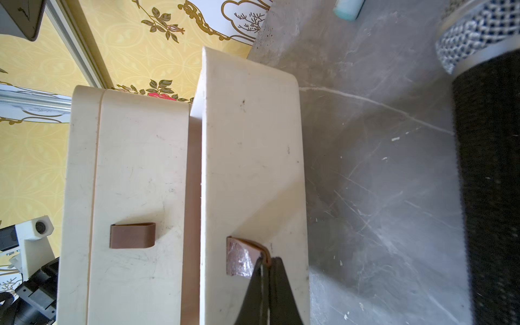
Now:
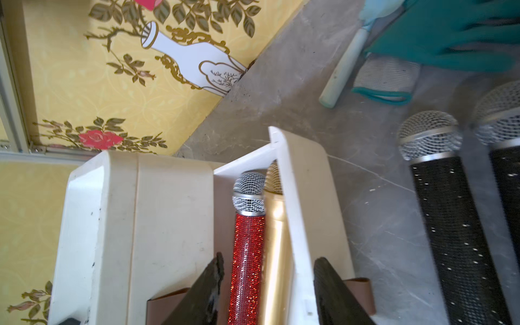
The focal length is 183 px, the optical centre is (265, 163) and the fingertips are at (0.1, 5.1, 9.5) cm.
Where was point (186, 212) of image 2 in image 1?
[153, 151]
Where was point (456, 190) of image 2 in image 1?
out of view
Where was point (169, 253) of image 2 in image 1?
[134, 187]
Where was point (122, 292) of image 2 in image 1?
[86, 212]
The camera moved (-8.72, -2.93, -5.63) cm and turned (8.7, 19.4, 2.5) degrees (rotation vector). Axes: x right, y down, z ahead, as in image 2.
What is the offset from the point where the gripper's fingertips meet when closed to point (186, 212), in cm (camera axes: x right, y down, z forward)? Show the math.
In image 1: (153, 151)
Lens distortion: small
With the camera's turn undone = (153, 151) rotated by (-8.7, -19.4, -2.5) degrees = (39, 188)
Parallax in x = 39 - 186 = -147 px
Pixels from centre = 39 - 265 = -226 px
Depth = (focal length * move right - pixels from centre * move ahead) / parallax = (183 * (-8.72) - (-226) * (-5.63)) / (-147) = (-1595.76 - 1272.38) / (-147) = -2868.14 / (-147) = 19.5 cm
Right of the camera ~ -8.5 cm
Down from the camera ~ 4.9 cm
From the fingertips = (right, down, depth) - fingertips = (-8.5, 4.9, 19.5) - (0.1, 5.1, 9.5) = (-8.6, -0.2, 10.0) cm
Between the fingers? no
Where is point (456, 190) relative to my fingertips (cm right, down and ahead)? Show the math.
In image 1: out of view, so can't triangulate
Depth ~ 16.2 cm
Right of the camera ~ 17.0 cm
Down from the camera ~ 2.2 cm
From the fingertips = (right, down, depth) - fingertips = (17.0, 2.2, 16.2) - (0.1, 5.1, 9.5) = (16.9, -2.9, 6.7) cm
Between the fingers? no
